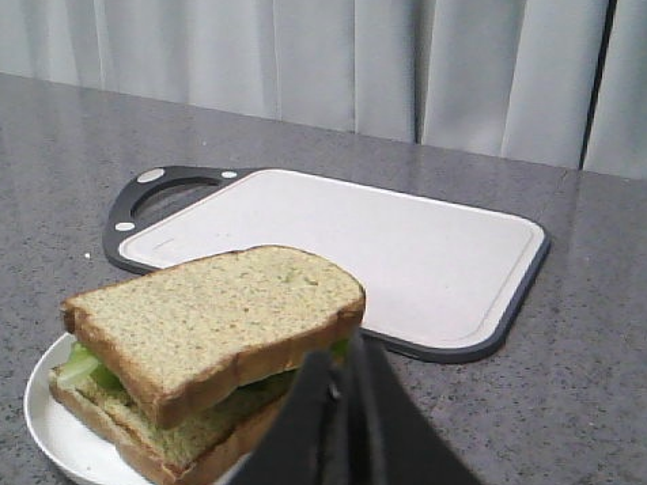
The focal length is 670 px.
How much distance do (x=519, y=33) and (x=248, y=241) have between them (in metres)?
0.409

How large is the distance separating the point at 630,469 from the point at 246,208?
384mm

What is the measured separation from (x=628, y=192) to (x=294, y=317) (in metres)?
0.486

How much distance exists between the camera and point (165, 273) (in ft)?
1.276

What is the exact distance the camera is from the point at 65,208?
0.625 metres

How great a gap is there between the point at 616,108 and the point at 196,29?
21.78 inches

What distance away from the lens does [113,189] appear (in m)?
0.669

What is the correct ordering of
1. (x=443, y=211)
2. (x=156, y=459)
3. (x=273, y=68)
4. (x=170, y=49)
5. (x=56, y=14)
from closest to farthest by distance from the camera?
(x=156, y=459)
(x=443, y=211)
(x=273, y=68)
(x=170, y=49)
(x=56, y=14)

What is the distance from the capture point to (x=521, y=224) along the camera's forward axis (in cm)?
59.1

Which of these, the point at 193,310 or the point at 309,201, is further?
the point at 309,201

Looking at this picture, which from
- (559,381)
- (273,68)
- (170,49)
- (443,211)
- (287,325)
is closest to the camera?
(287,325)

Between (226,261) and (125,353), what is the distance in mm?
102

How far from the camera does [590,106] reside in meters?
0.725

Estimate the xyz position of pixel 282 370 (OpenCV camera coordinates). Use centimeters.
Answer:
(-2.0, 6.2, 32.8)

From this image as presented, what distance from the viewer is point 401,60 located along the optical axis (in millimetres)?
793

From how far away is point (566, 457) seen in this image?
34.8cm

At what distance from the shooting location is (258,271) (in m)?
0.391

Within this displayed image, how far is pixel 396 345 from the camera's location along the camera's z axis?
42.4 cm

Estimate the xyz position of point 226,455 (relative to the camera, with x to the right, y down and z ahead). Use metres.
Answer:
(-0.046, 0.101, 0.324)

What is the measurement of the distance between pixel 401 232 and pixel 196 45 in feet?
1.674

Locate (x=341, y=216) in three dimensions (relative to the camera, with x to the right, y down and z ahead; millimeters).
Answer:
(17, -23, 605)

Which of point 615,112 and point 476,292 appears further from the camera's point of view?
point 615,112

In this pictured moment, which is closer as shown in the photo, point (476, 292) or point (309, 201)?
point (476, 292)
